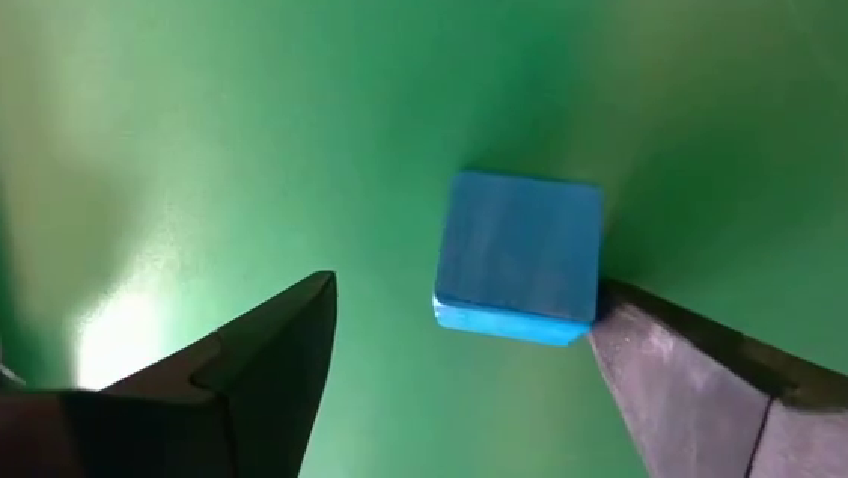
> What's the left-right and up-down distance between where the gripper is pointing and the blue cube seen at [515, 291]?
0.006 m to the right, 0.013 m up
